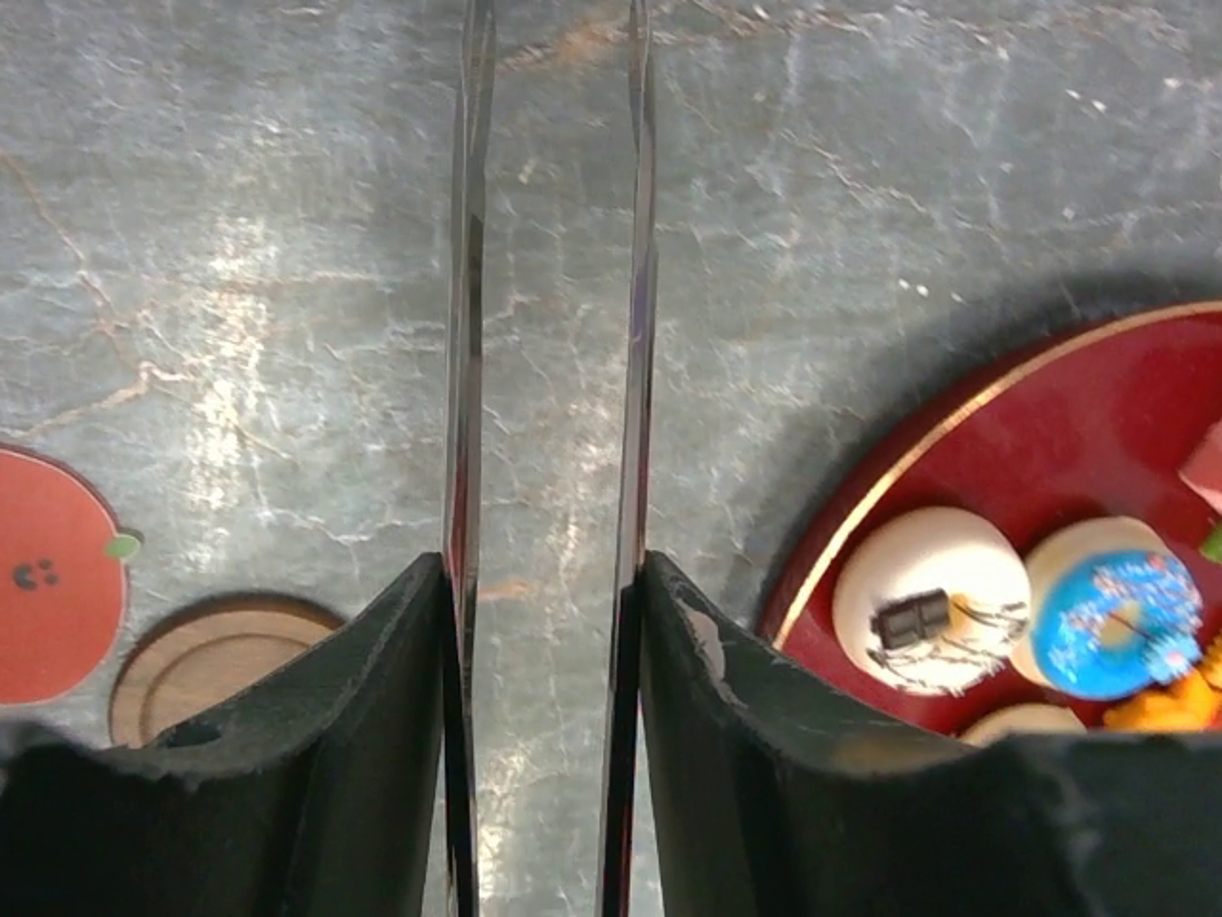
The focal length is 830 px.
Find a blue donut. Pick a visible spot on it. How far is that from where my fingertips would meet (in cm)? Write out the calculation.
Where the fingertips would meet: at (540, 565), depth ≈ 14.9 cm
Blue donut: at (1096, 669), depth ≈ 29.8 cm
Ahead = object depth - fingertip depth = 29.8 - 14.9 = 14.9 cm
Right of the fingertips ≈ 20.1 cm
Down from the fingertips ≈ 5.7 cm
Total distance = √(ahead² + right² + down²) = √(14.9² + 20.1² + 5.7²) = 25.7 cm
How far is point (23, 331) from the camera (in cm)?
22.1
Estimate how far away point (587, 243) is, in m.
0.243
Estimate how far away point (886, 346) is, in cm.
27.5
